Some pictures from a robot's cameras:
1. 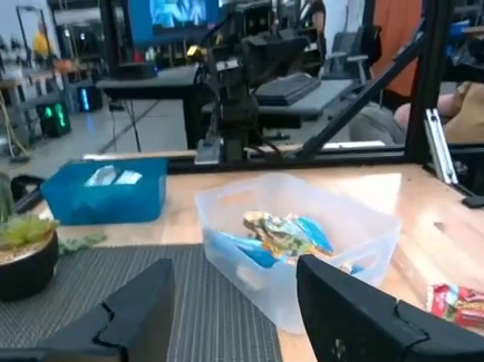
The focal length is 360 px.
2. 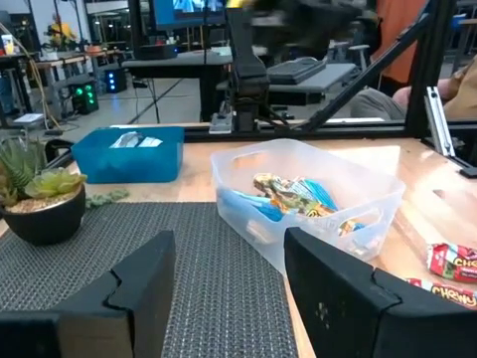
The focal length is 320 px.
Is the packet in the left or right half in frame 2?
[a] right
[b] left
a

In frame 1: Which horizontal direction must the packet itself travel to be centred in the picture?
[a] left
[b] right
a

